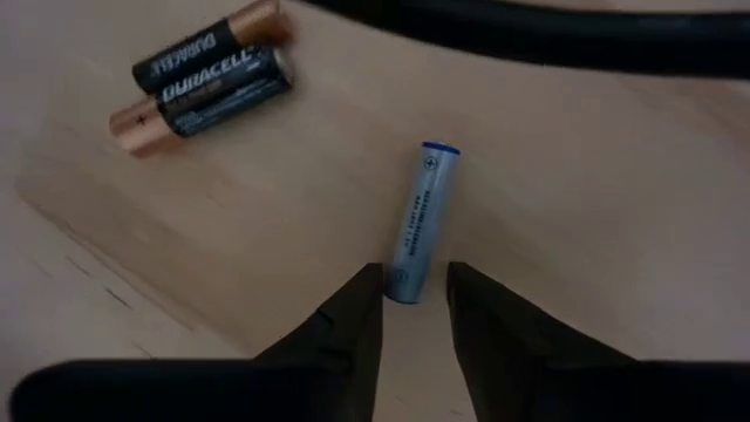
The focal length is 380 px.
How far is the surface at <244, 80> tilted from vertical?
67 deg
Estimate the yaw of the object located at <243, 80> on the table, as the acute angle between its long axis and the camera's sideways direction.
22 deg
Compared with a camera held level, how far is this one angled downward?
79 deg
